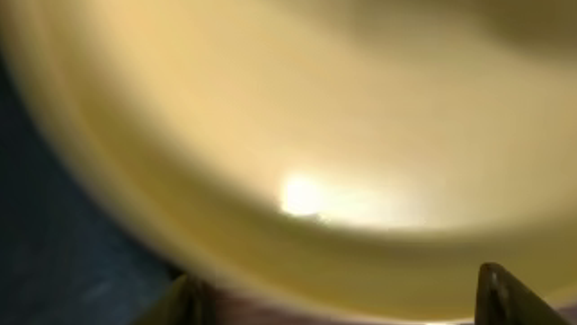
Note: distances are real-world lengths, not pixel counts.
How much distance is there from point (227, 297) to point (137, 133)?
0.192 ft

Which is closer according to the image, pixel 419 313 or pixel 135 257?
pixel 419 313

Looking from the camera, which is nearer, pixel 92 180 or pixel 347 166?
pixel 347 166

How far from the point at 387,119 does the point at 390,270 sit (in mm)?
43

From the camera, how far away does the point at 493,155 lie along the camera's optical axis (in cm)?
14.8

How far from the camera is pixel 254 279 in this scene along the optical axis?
6.79 inches

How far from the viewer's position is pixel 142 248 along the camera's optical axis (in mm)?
187

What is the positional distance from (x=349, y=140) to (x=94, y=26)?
75 mm

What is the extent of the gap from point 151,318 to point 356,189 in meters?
0.090

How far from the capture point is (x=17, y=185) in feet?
0.631

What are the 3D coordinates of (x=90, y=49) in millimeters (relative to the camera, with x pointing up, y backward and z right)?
(31, -160, -54)

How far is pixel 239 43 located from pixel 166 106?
0.091ft

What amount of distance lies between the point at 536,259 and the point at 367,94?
0.063 metres

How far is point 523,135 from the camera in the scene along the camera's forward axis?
144 mm

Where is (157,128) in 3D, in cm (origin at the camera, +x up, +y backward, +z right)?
(1.0, -16.6, -3.6)

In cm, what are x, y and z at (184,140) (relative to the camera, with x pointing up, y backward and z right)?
(0.6, -16.6, -2.9)

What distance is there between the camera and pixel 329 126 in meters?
0.157

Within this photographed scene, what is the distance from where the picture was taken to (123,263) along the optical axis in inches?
7.52

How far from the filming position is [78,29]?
0.159 metres

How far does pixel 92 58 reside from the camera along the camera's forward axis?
0.161m
